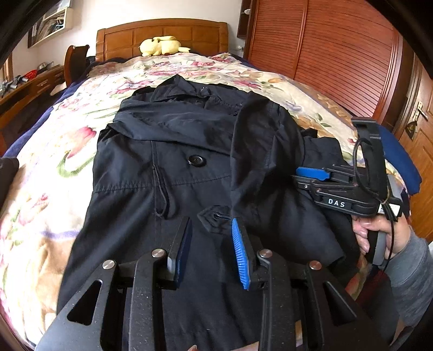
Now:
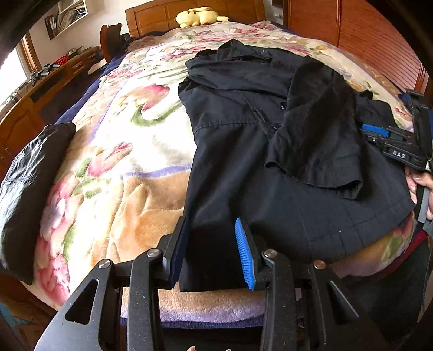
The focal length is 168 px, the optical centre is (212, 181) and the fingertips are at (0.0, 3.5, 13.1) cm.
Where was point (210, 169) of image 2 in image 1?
[86, 243]
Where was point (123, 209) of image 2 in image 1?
[31, 266]
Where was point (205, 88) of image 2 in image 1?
[119, 139]
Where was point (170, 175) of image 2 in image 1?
[65, 240]
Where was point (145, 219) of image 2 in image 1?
[41, 279]
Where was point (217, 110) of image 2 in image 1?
[116, 170]
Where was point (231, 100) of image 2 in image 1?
[135, 156]
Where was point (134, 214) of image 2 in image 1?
[36, 273]
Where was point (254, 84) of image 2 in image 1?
[169, 133]
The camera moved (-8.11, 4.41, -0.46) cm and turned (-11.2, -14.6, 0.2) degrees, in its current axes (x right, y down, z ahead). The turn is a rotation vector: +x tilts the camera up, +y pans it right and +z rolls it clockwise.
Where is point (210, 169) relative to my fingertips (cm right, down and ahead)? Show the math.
Same point in image 1: (86, 243)
Lens distortion: too large to triangulate
Depth ≈ 15.5 cm
Right of the camera = (x − centre x) × depth ÷ focal length = (210 − 212) × 15.5 ÷ 168 = -0.2 cm
Down from the camera = (y − centre y) × depth ÷ focal length = (169 − 181) × 15.5 ÷ 168 = -1.1 cm
From the fingertips = (right, down, depth) − fingertips = (-0.2, -1.1, 15.5) − (0.0, 3.5, 13.1) = (-0.2, -4.6, 2.4) cm
If I closed now, would that point be between the fingertips? no
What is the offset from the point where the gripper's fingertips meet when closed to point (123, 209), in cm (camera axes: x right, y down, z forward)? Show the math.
Same point in image 1: (31, 266)
Lens distortion: too large to triangulate
Depth ≈ 14.1 cm
Right of the camera ≈ -8.4 cm
Down from the camera ≈ 2.7 cm
From the fingertips = (right, down, depth) − fingertips = (-8.4, 2.7, 14.1) − (0.0, 3.5, 13.1) = (-8.4, -0.8, 1.0) cm
If I closed now, would that point be between the fingertips? no
